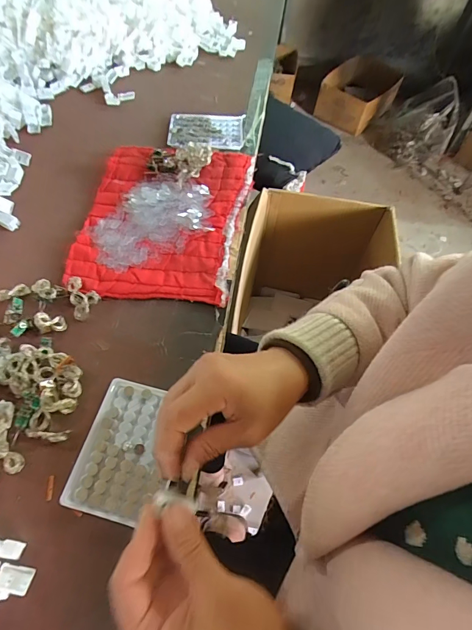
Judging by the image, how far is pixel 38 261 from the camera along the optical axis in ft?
1.577

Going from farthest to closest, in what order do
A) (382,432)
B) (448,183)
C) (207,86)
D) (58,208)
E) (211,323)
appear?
(448,183) > (207,86) > (58,208) > (211,323) > (382,432)

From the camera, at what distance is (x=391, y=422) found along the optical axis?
21.4cm

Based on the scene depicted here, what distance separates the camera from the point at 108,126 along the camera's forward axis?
68.0 cm

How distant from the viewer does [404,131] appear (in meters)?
1.906

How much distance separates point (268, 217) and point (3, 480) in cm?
84.1

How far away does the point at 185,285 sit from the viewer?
46.6 cm

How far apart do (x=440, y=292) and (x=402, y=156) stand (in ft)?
6.258

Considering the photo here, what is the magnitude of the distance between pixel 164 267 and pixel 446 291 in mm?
340

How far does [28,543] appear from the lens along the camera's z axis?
30.9 centimetres

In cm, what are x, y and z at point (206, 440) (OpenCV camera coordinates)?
(-2.2, 9.1, 25.7)

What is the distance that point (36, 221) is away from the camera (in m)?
0.526

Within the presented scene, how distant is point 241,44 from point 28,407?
0.895 metres

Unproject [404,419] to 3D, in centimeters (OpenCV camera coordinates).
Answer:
(9.5, 6.0, 20.9)

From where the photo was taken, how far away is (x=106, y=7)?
0.781 m

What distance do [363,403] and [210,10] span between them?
104.1 cm

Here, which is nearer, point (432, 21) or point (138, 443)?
point (138, 443)

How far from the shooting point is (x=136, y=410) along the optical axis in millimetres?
378

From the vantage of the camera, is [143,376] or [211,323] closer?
[143,376]

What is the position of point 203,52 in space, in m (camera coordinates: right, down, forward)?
(-0.075, -0.597, 0.843)

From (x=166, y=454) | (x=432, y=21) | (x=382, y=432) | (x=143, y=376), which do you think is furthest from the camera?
(x=432, y=21)

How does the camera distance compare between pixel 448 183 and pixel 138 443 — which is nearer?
pixel 138 443

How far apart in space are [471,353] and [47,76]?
876mm
